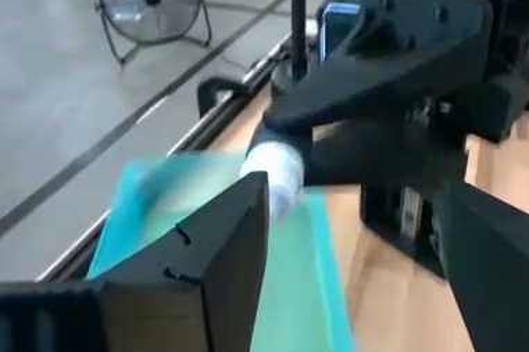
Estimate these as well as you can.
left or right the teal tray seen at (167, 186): Left.
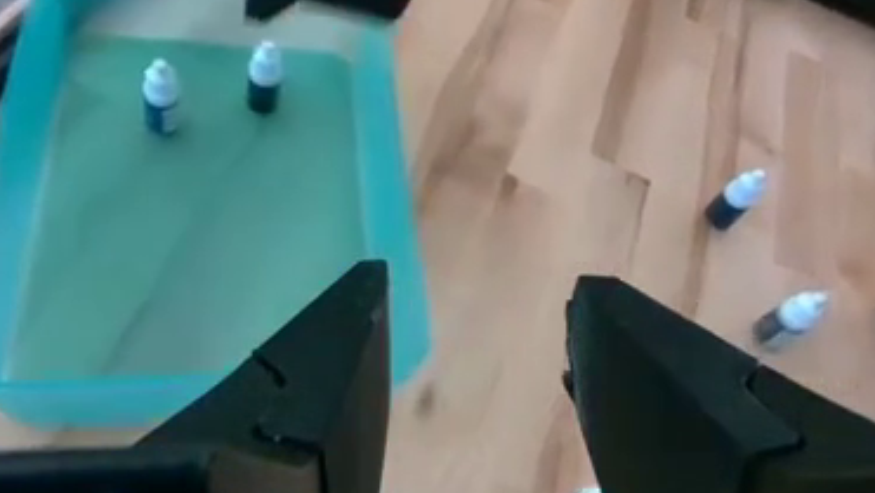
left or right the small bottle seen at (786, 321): Right.
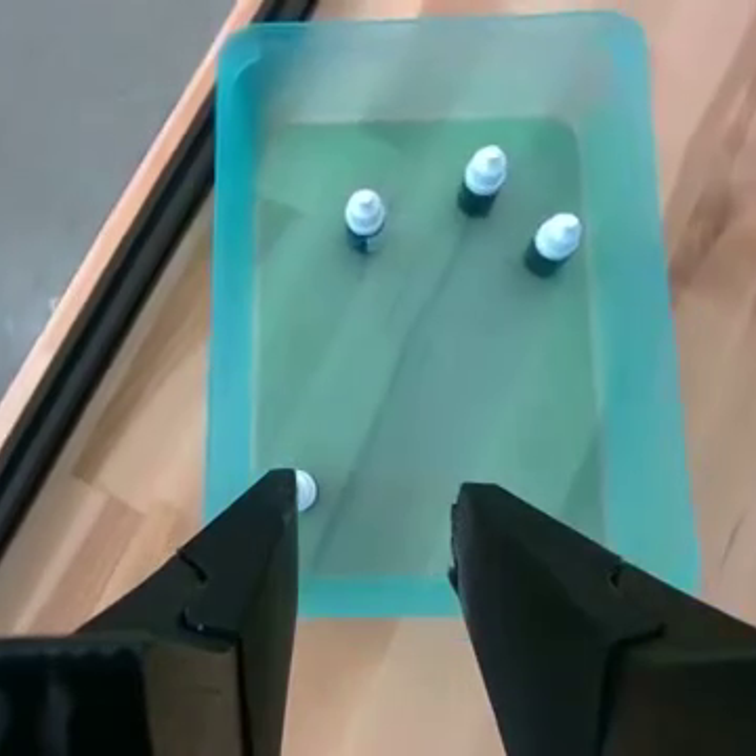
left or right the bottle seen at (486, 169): Right.
